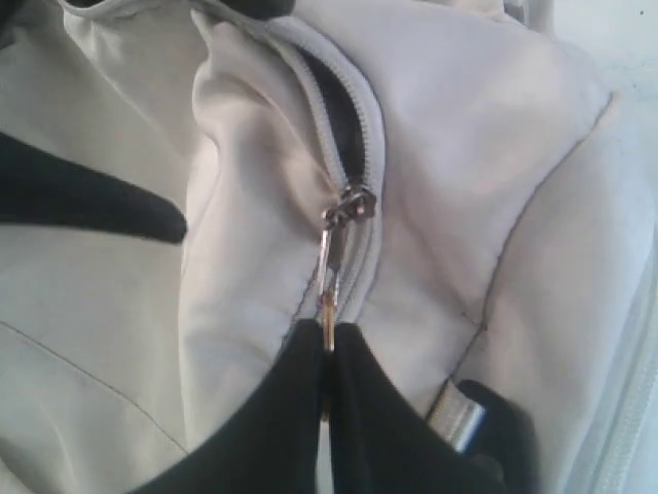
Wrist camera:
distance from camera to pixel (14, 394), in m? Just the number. 0.284
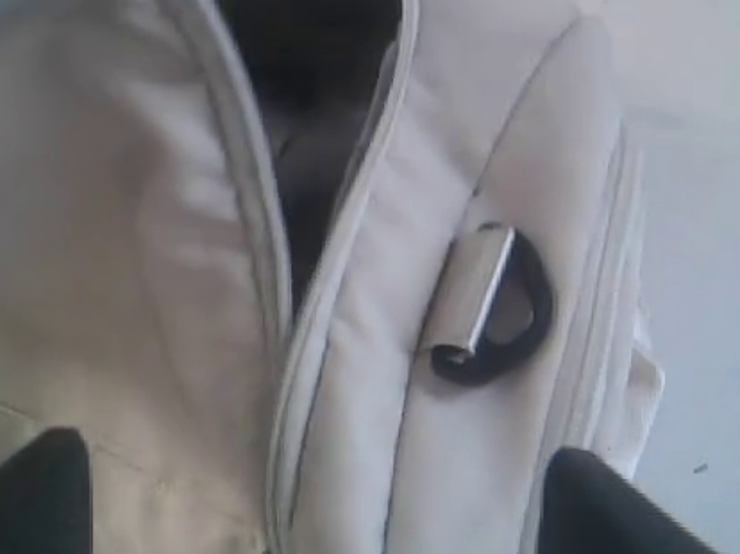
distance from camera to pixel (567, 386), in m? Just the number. 0.235
